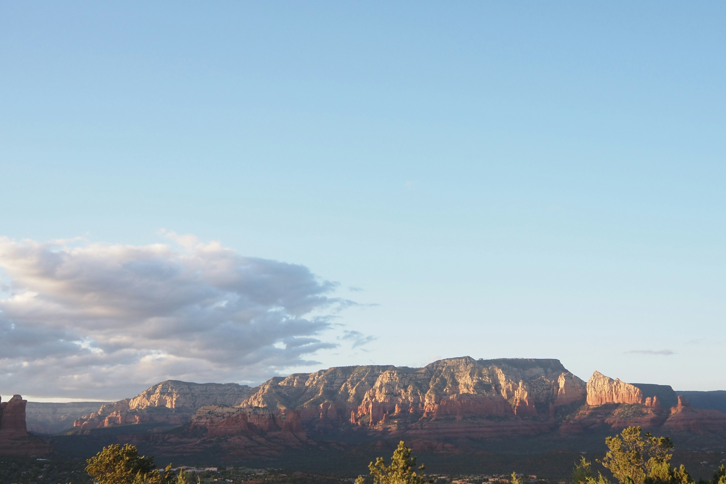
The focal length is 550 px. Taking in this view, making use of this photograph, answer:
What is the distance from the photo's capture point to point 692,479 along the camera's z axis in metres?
31.5

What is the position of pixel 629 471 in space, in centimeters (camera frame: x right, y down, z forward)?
(1920, 1655, 3926)

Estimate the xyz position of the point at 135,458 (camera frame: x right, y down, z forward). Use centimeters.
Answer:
(-1705, 1641, 4189)

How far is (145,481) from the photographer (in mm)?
39361

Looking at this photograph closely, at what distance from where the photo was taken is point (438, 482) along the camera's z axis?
78.5 metres

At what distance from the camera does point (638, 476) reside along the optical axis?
3769 cm

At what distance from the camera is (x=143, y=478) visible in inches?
1524

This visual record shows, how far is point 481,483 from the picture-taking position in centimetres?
7639

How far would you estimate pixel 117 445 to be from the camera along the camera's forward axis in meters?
44.1

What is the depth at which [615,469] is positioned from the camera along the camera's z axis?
41015 millimetres

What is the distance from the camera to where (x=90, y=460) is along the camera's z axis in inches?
1747
